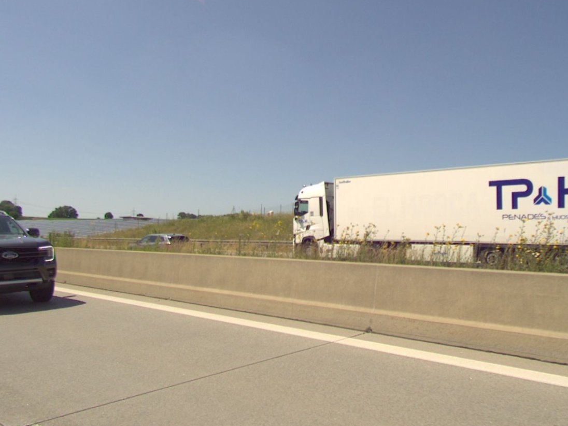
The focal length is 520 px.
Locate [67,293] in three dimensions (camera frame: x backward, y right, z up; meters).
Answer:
(-12.32, -4.90, -1.79)

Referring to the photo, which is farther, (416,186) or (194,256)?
(416,186)

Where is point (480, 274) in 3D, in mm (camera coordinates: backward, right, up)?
(-5929, 2326, -708)

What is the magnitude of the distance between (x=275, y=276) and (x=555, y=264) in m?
4.24

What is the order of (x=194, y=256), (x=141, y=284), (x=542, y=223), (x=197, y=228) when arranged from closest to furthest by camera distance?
(x=542, y=223) < (x=194, y=256) < (x=141, y=284) < (x=197, y=228)

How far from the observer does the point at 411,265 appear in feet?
22.3

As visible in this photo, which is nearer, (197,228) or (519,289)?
(519,289)

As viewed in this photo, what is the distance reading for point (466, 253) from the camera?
6598 millimetres

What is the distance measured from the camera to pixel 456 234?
24.0ft

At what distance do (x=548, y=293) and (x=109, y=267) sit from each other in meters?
10.0

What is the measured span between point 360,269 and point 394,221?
15.4 m

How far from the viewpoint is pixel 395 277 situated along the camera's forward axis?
675cm

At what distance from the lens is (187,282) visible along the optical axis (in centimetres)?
1020

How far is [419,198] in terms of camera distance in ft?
69.8

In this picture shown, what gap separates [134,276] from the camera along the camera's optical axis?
1168cm

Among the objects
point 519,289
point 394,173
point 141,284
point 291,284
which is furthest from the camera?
point 394,173

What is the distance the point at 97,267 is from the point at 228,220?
4046 centimetres

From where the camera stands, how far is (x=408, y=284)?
660 cm

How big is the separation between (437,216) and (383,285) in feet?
48.2

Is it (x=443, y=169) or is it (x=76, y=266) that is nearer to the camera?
(x=76, y=266)

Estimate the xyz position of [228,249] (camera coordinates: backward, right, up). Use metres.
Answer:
(-10.66, -1.10, -0.71)

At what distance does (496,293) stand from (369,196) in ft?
64.3

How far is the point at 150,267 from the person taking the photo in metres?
11.3
